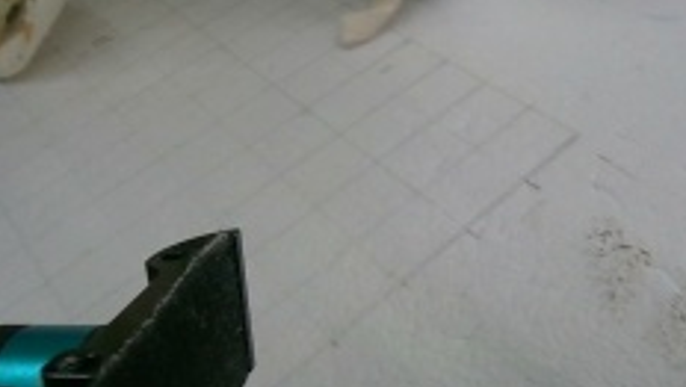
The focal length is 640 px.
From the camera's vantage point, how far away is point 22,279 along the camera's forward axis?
0.204 m

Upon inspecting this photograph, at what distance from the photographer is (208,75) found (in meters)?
0.253

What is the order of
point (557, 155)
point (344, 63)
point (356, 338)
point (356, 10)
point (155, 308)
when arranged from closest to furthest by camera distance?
1. point (155, 308)
2. point (356, 338)
3. point (557, 155)
4. point (344, 63)
5. point (356, 10)

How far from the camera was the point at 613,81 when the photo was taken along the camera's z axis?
0.660ft

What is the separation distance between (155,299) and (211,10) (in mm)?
223

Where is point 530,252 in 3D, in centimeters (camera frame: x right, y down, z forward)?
(5.0, 1.6, 16.6)

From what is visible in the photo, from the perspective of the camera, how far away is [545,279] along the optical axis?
159 mm

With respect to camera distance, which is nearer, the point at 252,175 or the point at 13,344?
the point at 13,344

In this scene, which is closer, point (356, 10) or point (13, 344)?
point (13, 344)

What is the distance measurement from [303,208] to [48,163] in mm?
100

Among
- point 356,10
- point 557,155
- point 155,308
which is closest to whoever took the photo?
point 155,308

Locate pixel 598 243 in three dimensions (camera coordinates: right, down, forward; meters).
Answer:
(0.068, 0.013, 0.162)

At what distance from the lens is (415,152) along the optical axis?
20.1 centimetres

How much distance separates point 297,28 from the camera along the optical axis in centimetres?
26.0

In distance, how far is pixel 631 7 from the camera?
8.78 inches

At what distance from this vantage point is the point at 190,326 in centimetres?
8.7

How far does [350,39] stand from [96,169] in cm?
10.1

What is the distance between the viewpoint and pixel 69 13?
0.309 meters

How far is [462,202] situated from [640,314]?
0.194ft

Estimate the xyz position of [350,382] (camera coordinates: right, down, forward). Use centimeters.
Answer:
(0.2, 4.6, 15.4)

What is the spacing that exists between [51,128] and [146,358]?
0.659 feet

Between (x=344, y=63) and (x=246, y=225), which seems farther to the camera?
(x=344, y=63)

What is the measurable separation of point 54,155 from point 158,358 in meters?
0.185
